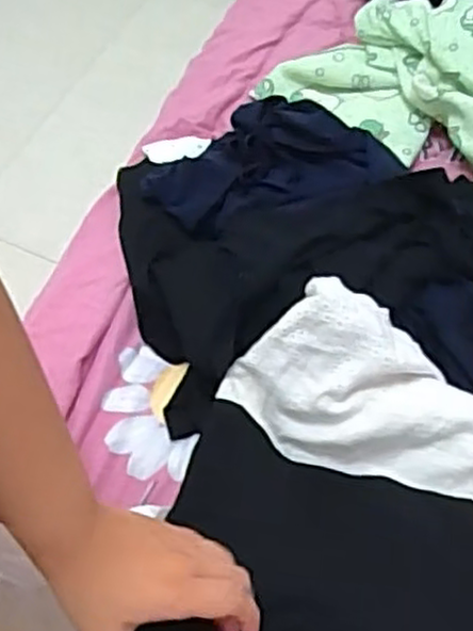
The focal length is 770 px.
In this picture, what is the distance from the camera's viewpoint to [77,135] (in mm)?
1687

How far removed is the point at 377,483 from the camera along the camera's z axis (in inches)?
26.53

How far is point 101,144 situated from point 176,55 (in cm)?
30.0

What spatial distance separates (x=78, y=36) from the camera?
183.8 cm

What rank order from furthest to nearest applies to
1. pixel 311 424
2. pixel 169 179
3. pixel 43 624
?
pixel 169 179
pixel 311 424
pixel 43 624

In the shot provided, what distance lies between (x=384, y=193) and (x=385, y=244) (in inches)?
2.64

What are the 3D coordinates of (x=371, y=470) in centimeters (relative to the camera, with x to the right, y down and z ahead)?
(11.4, 12.8, 67.8)

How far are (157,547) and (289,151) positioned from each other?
449 millimetres

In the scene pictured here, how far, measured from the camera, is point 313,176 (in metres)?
0.78

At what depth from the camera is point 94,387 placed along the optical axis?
77.0 cm

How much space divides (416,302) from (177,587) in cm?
36.5

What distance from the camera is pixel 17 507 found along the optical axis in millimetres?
438

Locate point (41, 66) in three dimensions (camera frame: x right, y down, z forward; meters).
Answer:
(-0.480, -0.613, 1.822)

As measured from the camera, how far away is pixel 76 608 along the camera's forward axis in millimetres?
460

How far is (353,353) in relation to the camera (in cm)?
64.9

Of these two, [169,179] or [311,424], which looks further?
[169,179]

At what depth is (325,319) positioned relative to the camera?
0.64 meters

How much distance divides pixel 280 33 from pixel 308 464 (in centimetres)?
57.0

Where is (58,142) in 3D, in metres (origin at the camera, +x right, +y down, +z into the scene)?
(-0.400, -0.392, 1.686)

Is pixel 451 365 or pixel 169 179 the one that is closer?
pixel 451 365

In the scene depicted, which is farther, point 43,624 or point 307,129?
point 307,129

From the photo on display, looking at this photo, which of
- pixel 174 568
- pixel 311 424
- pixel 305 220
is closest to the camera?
pixel 174 568

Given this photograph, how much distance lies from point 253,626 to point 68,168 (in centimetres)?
132.9
